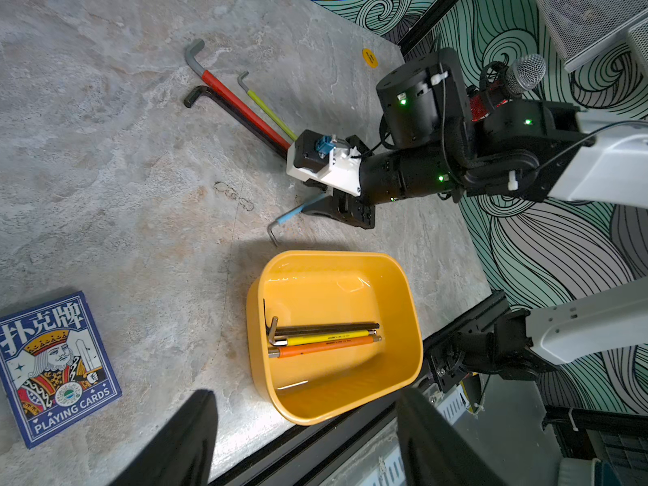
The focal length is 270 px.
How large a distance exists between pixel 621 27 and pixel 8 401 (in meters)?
0.934

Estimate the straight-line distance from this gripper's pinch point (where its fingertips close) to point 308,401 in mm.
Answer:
239

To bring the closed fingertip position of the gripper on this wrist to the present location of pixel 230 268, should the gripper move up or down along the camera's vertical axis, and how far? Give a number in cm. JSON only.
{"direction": "up", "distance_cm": 2.3}

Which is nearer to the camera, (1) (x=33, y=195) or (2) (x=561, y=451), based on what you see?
(1) (x=33, y=195)

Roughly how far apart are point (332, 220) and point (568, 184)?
0.917 feet

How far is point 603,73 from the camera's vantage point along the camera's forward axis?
1.915ft

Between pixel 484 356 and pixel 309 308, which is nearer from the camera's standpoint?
pixel 309 308

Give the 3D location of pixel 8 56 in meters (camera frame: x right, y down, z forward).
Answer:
(-0.309, -0.171, 0.247)

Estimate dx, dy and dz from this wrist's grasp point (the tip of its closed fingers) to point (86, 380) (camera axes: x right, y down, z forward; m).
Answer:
(-0.183, 0.051, 0.107)

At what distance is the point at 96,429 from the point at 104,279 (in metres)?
0.119

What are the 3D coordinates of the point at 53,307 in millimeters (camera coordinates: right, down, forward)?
(-218, 48, 203)

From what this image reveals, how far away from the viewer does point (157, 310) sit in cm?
26.3

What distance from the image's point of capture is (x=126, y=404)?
0.227m

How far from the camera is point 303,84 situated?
0.504 meters

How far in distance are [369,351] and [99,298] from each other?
0.342 metres

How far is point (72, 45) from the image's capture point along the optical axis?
285 mm

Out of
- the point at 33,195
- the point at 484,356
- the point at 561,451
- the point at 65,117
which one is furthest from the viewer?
the point at 561,451

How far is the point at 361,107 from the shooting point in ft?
1.967

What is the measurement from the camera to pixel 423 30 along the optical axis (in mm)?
792

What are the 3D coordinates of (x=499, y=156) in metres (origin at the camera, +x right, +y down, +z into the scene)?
(0.160, -0.074, 0.262)

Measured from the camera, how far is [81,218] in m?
0.246

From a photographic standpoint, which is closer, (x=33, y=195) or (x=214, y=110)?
(x=33, y=195)

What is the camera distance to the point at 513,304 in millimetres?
751

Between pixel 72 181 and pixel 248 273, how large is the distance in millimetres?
196

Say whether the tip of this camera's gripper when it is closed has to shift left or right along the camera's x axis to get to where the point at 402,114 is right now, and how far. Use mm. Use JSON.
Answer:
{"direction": "right", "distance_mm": 82}

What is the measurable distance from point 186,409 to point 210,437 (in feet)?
0.051

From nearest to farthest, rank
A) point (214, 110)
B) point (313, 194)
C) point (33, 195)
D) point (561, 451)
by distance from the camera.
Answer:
point (33, 195)
point (214, 110)
point (313, 194)
point (561, 451)
